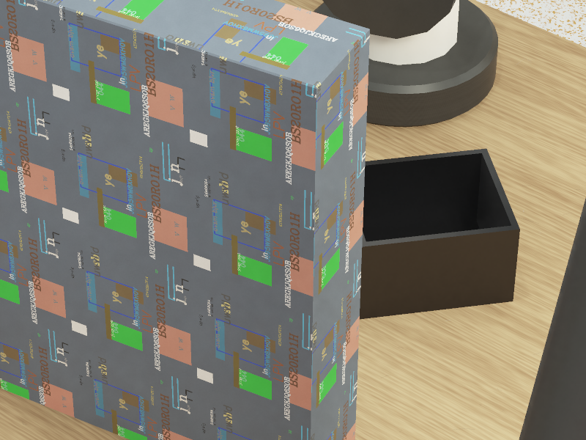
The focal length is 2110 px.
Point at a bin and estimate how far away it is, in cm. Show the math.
Position in the image: (441, 257)
Edge pixels: (427, 154), (443, 309)
Size in pixels = sqrt((443 - 427)**2 + (309 - 154)**2) = 156 px
Actual size ~ 10.0 cm
Depth = focal length * actual size / size in pixels = 2110 * 10.0 / 156 = 135.3 cm
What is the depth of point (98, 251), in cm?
113.5
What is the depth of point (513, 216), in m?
1.286
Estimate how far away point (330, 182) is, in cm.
104.6
